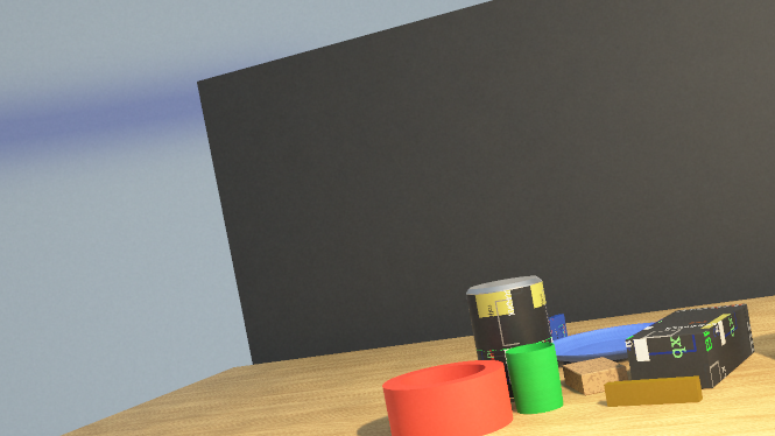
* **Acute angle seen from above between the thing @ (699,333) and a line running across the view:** 55°
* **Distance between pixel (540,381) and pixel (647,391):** 92 mm
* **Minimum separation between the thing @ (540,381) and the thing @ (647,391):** 45 mm
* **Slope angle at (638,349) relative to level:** 90°
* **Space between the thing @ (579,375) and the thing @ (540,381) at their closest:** 24 mm
